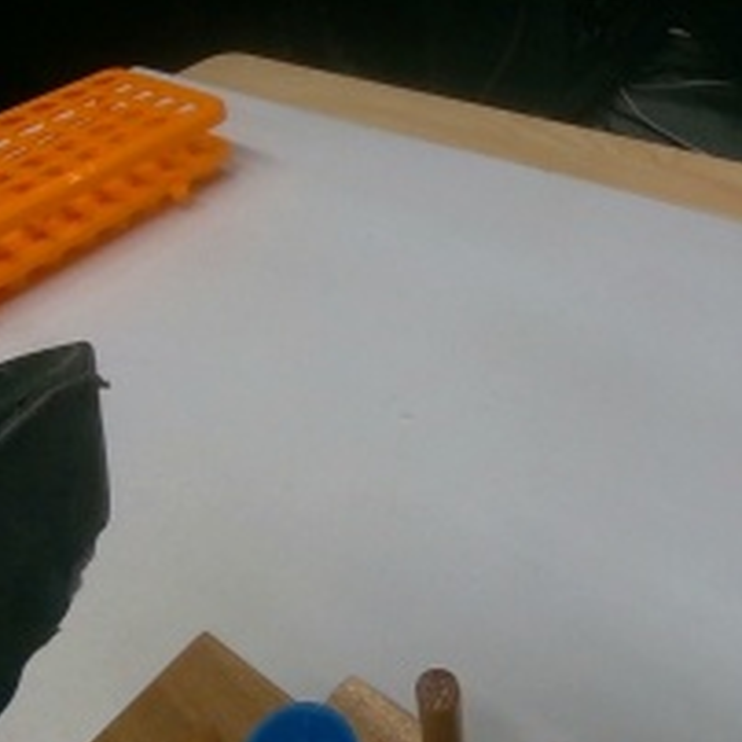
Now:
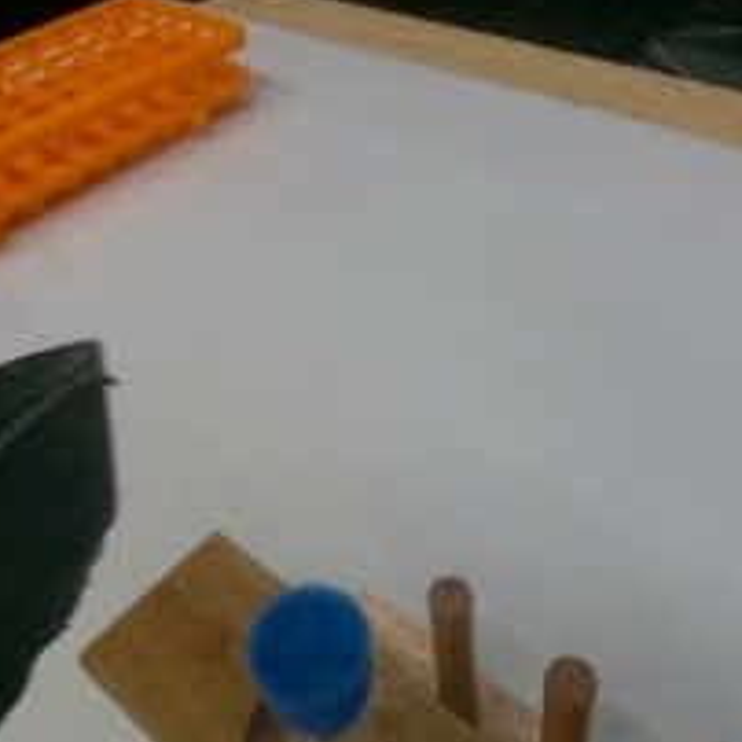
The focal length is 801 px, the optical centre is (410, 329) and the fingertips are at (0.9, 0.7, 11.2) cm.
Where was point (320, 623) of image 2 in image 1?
[310, 739]
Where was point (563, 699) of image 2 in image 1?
out of view
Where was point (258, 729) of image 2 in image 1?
out of view
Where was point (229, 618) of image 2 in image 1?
[220, 723]
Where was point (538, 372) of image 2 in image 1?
[521, 442]
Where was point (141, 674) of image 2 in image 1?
out of view
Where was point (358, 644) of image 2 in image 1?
out of view
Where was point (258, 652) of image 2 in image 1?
out of view
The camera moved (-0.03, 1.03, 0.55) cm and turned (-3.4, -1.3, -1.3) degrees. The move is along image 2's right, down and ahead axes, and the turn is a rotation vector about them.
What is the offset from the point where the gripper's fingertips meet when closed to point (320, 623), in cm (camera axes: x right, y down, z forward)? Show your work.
In image 1: (310, 739)
Lens distortion: small
With the camera's turn undone = (310, 739) rotated by (3.4, 1.3, 1.3) degrees = (322, 678)
Parallax in y = 678 − 623 = 55 px
Pixels from centre = 678 − 329 = 349 px
Depth = (focal length × move down − pixels from centre × move ahead) / parallax = (801 × 1.03 − 349 × 0.55) / 55 = (825.03 − 191.95) / 55 = 633.08 / 55 = 11.5 cm
Right of the camera = (x − centre x) × depth / focal length = (320 − 410) × 11.5 / 801 = -1.3 cm
Down from the camera = (y − centre y) × depth / focal length = (623 − 329) × 11.5 / 801 = 4.2 cm
Offset = (right, down, depth) − fingertips = (-1.3, 4.2, 11.5) − (0.9, 0.7, 11.2) = (-2.2, 3.5, 0.3) cm
Between the fingers? no
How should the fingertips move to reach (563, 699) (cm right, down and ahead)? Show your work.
In image 1: out of view, so can't triangulate
Depth by eye ≈ 14.7 cm
Right of the camera = (x − centre x) × depth / focal length = (563 − 410) × 14.7 / 801 = 2.8 cm
Down from the camera = (y − centre y) × depth / focal length = (699 − 329) × 14.7 / 801 = 6.8 cm
Offset = (right, down, depth) − fingertips = (2.8, 6.8, 14.7) − (0.9, 0.7, 11.2) = (1.9, 6.1, 3.5) cm
Between the fingers? no
